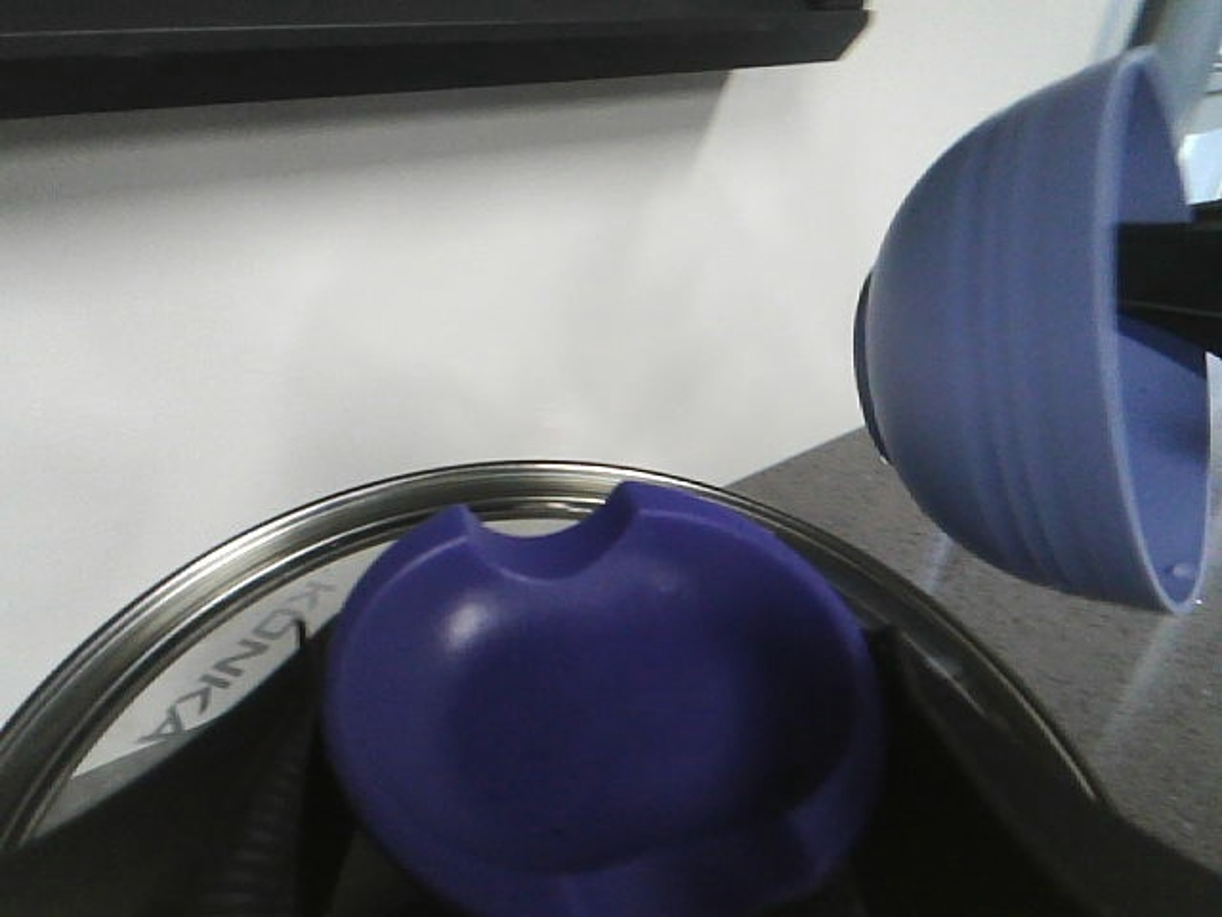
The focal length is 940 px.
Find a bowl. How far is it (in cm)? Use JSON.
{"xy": [1012, 362], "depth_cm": 22.8}
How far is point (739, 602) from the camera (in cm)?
11.6
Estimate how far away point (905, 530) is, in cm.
62.6
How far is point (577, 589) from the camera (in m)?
0.117
